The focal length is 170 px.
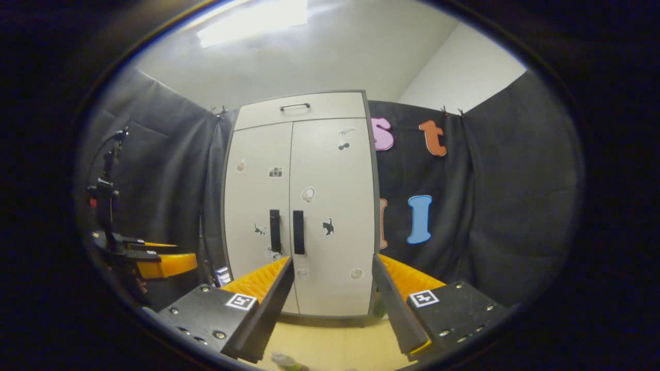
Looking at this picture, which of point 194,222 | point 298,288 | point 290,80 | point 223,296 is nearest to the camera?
point 223,296

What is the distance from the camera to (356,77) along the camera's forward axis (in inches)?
70.09

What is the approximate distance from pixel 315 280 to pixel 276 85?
2.51 meters

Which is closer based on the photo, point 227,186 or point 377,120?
point 227,186

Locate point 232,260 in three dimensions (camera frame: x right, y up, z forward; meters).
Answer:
(-0.372, -0.306, 0.488)

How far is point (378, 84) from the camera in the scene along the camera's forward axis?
1.92 m

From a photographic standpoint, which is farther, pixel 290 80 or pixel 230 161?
pixel 290 80

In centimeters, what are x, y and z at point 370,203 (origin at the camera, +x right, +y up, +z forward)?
(12.4, -4.9, 50.6)

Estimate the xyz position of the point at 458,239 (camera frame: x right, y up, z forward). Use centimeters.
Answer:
(87.0, -39.0, 83.1)

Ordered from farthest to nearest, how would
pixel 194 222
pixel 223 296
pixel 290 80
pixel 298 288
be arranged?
pixel 290 80
pixel 194 222
pixel 298 288
pixel 223 296

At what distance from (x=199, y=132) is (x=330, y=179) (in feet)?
3.13

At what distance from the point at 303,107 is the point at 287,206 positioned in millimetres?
430

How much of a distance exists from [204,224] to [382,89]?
2853mm

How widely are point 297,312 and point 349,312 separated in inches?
7.66

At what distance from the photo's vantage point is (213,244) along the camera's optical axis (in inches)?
32.48

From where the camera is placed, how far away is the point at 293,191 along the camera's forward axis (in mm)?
520

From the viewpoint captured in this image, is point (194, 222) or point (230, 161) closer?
point (230, 161)

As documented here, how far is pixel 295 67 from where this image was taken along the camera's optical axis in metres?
1.51

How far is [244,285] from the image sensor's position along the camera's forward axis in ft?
0.29

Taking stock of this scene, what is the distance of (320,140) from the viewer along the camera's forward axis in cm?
54.0

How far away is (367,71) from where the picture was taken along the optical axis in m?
1.66

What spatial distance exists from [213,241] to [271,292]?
1.08 meters

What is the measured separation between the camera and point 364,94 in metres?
0.58
